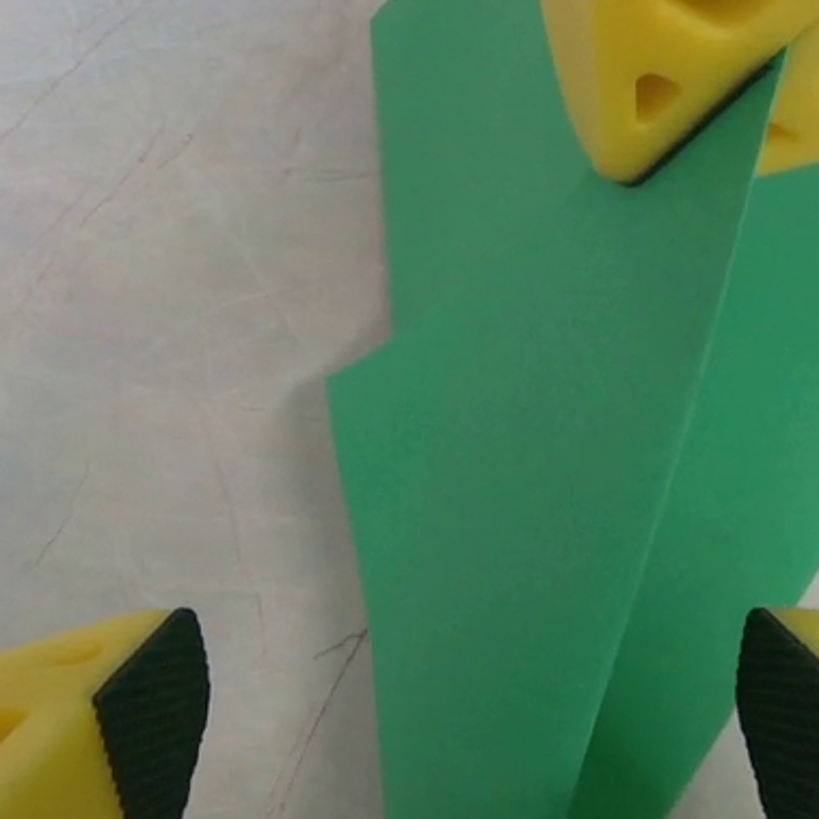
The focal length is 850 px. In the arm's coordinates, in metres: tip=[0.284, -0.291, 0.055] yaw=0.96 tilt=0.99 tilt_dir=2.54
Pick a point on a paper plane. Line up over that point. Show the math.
Paper plane: at (541, 463)
Going straight down, the gripper lands at: (472, 678)
Gap right in the image ≈ 0.010 m
Gap up in the image ≈ 0.021 m
Image right, in the arm's axes = (cos(yaw), sin(yaw)) = (cos(0.96), sin(0.96)) = (0.574, 0.819)
Image up, in the arm's axes = (-sin(yaw), cos(yaw)) = (-0.819, 0.574)
Move = gap right × image right + gap up × image up = 0.010 × (0.574, 0.819) + 0.021 × (-0.819, 0.574) = (-0.011, 0.020) m
New position = tip + move = (0.284, -0.291) + (-0.011, 0.020) = (0.273, -0.271) m
Distance to move = √((-0.011)² + 0.020²) = 0.023 m
Already lined up (within 0.02 m)? 0.023 ≥ 0.02, so no
